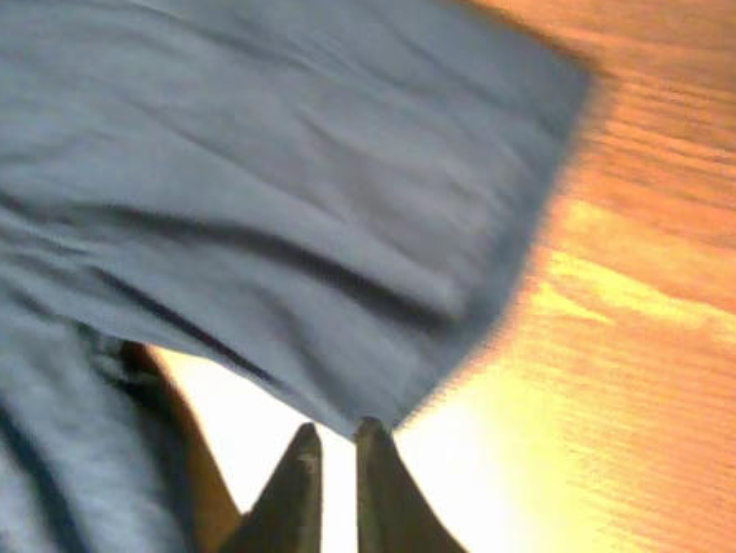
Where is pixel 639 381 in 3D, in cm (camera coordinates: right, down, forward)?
(12.4, 4.8, 25.4)

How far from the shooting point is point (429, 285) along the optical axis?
27.1 centimetres

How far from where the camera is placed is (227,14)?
28.7cm

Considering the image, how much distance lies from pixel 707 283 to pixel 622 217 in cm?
4.6

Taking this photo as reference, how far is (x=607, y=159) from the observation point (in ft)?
0.831

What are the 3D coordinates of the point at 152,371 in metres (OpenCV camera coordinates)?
(-0.124, 0.055, 0.303)

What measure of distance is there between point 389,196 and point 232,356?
12.2 centimetres

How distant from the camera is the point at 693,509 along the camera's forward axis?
0.251 meters

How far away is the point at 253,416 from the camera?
29.1 centimetres

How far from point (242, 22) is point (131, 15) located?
0.071m

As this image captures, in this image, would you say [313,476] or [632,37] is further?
[632,37]

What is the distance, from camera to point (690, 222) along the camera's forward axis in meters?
0.248

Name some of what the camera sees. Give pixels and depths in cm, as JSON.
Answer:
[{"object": "leg hem", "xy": [483, 293], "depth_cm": 26.6}]

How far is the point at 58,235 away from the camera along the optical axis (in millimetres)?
312

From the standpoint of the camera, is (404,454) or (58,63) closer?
(404,454)

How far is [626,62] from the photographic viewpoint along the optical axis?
25.1cm

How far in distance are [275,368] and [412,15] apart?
195mm
